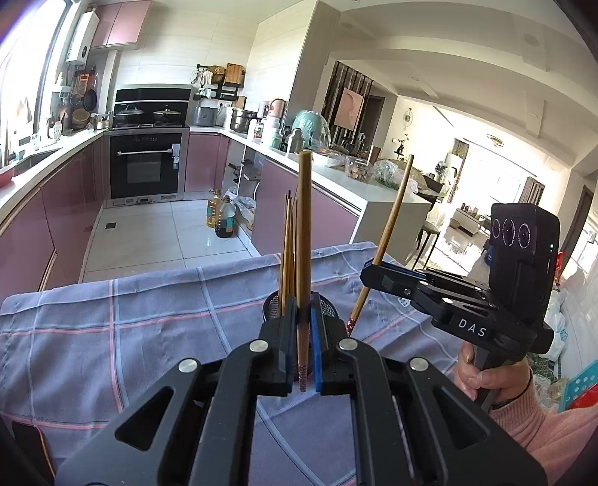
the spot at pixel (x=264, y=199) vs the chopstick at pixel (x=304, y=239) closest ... The chopstick at pixel (x=304, y=239).
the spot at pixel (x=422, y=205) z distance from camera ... 105 cm.
